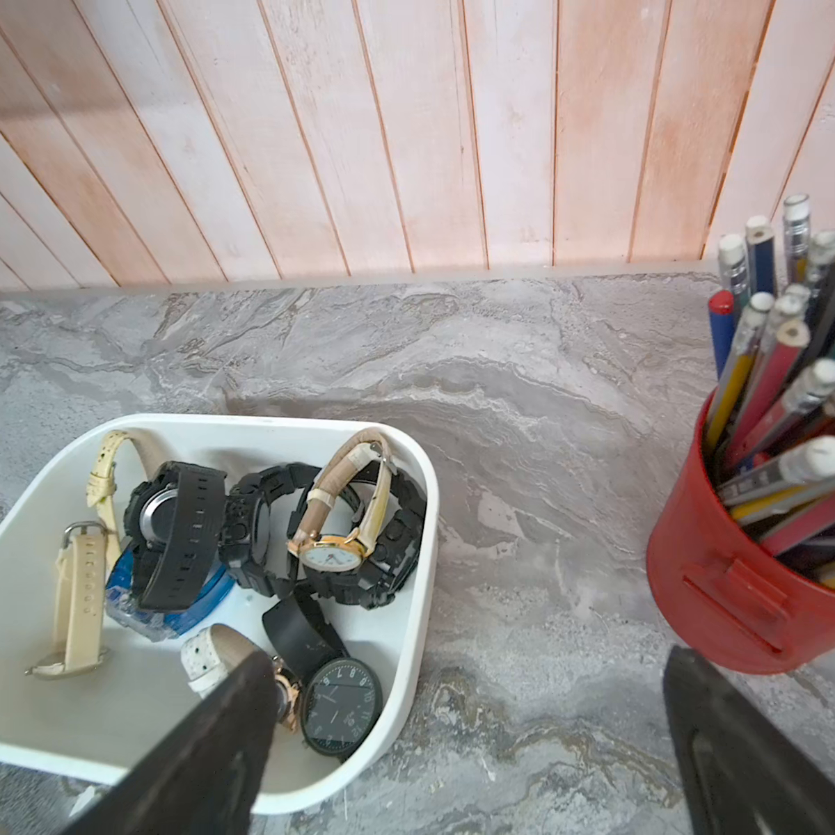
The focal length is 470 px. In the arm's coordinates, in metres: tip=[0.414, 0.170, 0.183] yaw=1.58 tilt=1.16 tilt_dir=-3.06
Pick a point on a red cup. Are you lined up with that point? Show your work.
Red cup: at (723, 579)
Where the gripper would land if lowered straight down: (528, 764)
Offset right in the image ≈ 0.082 m
Offset up in the image ≈ 0.047 m
Image right, in the arm's axes = (cos(yaw), sin(yaw)) = (cos(1.58), sin(1.58)) = (-0.009, 1.000)
Image up, in the arm's axes = (-sin(yaw), cos(yaw)) = (-1.000, -0.009)
Move = offset right × image right + offset up × image up = 0.082 × (-0.009, 1.000) + 0.047 × (-1.000, -0.009) = (-0.048, 0.082) m
New position = tip + move = (0.414, 0.170) + (-0.048, 0.082) = (0.366, 0.252) m
Length of the move = √((-0.048)² + 0.082²) = 0.095 m
Lined up (within 0.02 m)? 0.095 ≥ 0.02, so no
